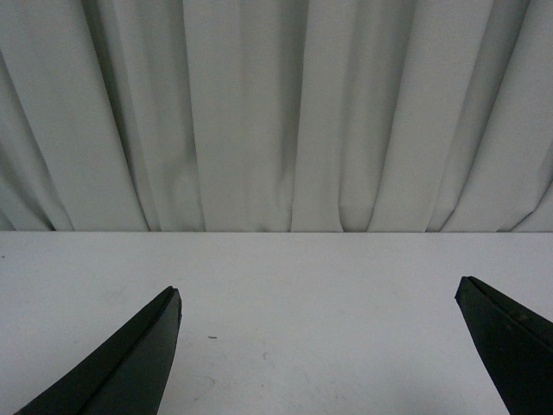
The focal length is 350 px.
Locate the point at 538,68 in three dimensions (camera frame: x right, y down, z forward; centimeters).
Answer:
(29.8, -16.3, 38.8)

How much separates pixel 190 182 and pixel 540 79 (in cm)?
46.2

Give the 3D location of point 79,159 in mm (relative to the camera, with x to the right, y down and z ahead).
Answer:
(-275, -73, 477)

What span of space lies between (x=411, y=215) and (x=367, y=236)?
0.074 meters

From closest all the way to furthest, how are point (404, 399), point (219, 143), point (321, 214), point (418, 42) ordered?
point (404, 399), point (418, 42), point (219, 143), point (321, 214)

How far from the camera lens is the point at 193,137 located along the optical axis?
471 millimetres

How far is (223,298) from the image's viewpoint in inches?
17.30

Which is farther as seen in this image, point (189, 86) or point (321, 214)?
point (321, 214)

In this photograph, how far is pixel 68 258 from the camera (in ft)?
1.673

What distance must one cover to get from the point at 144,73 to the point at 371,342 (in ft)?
1.354

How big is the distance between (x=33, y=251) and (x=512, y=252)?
731mm

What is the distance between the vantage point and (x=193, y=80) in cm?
41.2

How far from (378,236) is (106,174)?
16.61 inches

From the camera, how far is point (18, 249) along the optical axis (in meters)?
0.529

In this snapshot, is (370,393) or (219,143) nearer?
(370,393)

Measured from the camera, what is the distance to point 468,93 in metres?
0.428

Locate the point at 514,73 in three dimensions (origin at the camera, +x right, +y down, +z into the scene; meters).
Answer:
(0.277, -0.161, 0.398)

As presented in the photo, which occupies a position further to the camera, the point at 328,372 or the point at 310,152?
the point at 310,152

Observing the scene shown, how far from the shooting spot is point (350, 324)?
0.401 metres

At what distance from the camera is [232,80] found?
41.3 centimetres

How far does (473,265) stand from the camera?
0.489 m

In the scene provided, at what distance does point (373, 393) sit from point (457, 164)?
32.9 centimetres

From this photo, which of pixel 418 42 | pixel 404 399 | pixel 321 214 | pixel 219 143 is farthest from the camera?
pixel 321 214
